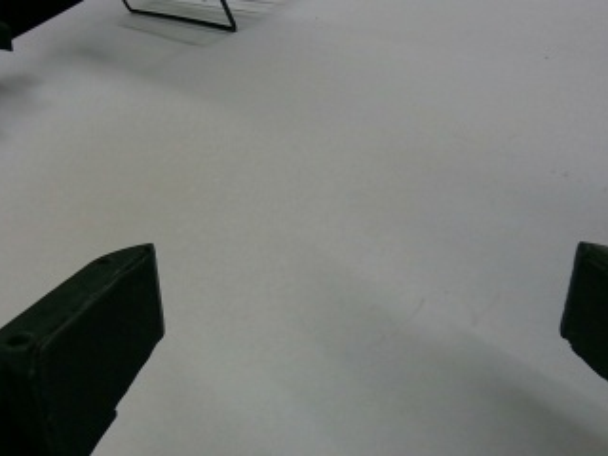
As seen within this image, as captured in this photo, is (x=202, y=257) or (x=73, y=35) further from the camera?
(x=73, y=35)

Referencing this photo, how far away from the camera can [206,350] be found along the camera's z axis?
0.158 metres

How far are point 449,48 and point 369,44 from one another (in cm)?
5.4

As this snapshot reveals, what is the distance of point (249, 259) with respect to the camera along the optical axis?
0.181 meters

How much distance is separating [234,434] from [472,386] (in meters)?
0.076

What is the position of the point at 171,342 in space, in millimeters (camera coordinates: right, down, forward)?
(-52, 45, 164)

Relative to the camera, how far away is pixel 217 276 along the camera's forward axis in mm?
180

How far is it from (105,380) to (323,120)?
186 millimetres

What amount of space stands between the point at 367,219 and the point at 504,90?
10.4 centimetres

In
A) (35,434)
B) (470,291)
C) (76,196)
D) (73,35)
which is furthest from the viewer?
(73,35)

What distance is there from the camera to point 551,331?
0.125 meters

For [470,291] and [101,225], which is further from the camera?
[101,225]

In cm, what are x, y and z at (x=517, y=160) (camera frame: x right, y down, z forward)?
(9.2, -2.9, 17.3)

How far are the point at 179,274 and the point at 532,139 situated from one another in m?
0.168

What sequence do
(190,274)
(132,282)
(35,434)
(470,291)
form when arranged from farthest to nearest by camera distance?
(190,274) → (470,291) → (132,282) → (35,434)

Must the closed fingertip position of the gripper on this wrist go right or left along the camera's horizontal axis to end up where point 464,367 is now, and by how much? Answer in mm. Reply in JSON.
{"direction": "right", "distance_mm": 36}

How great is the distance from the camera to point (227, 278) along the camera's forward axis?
0.178m

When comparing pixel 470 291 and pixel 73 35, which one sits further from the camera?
pixel 73 35

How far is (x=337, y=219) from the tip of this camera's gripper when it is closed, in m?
0.070

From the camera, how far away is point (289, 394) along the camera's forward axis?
137mm

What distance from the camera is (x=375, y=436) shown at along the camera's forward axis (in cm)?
12.2

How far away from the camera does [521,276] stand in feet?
0.458

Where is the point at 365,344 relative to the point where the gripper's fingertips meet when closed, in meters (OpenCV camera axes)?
(0.007, 0.034, 0.029)

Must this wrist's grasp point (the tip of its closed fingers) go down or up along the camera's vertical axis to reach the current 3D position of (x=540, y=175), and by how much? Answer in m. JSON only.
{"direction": "up", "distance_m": 0.028}

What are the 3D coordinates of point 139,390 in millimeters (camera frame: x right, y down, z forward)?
(-61, 60, 155)

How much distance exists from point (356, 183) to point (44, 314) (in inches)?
5.74

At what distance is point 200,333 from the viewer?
6.44 inches
